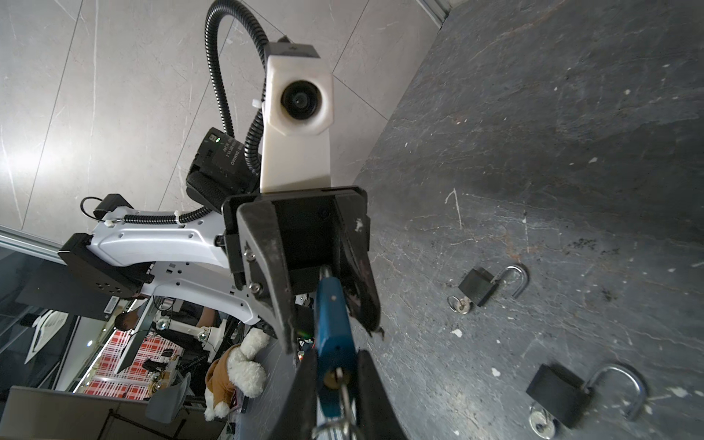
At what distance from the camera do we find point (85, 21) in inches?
20.30

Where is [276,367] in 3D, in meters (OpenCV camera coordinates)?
(-0.157, 0.361, 0.645)

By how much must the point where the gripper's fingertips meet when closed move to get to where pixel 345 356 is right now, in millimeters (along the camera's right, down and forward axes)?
(4, -8, -12)

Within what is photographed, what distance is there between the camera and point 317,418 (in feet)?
0.20

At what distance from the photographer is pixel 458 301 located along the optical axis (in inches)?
11.80

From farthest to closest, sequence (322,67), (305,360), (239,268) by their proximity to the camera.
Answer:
(239,268)
(322,67)
(305,360)

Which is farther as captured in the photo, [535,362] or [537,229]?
[537,229]

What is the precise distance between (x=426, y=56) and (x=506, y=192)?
1.562ft

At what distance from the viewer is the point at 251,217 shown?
13.2 centimetres

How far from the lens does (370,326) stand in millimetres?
115

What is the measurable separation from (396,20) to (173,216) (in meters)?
0.71

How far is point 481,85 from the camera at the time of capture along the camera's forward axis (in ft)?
1.37

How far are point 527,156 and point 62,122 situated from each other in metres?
0.91

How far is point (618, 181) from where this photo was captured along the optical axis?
222mm

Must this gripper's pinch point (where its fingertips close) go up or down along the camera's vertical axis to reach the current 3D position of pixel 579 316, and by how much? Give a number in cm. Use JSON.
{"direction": "down", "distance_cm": 2.7}

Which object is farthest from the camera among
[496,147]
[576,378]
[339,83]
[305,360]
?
[339,83]

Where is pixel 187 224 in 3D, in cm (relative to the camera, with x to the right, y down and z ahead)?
(-18.6, 0.5, 30.7)

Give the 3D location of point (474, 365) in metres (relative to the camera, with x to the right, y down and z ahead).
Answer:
(0.147, 0.145, 0.262)

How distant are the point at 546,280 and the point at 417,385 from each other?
7.32 inches

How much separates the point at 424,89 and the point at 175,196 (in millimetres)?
692

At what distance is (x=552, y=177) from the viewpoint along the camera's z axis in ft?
0.88

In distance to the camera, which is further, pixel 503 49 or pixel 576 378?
pixel 503 49

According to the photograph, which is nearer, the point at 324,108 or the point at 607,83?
the point at 324,108

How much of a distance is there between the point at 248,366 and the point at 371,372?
74.3 centimetres

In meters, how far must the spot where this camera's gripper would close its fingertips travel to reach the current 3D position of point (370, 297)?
0.03

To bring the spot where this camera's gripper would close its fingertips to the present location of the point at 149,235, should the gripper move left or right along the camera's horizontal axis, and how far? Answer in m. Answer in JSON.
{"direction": "left", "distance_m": 0.236}

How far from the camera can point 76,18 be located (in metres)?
0.51
